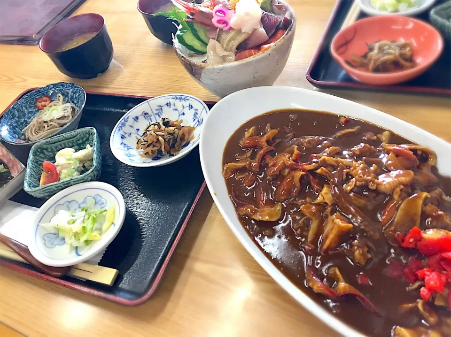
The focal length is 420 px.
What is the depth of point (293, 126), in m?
0.467
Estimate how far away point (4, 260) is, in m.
0.463
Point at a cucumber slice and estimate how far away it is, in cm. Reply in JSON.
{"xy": [191, 42], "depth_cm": 51.1}
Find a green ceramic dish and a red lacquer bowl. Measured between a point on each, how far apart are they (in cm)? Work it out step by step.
Green ceramic dish: at (49, 156), depth ≈ 54.9 cm
Red lacquer bowl: at (388, 32), depth ≈ 52.7 cm
Difference in the image plane ≈ 46.4 cm
Depth difference = 54.9 − 52.7 = 2.2 cm
Total distance = √(difference in the image plane² + depth difference²) = √(46.4² + 2.2²) = 46.5 cm
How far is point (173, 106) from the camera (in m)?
0.573
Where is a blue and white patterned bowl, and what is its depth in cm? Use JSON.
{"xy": [153, 115], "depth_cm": 57.4}
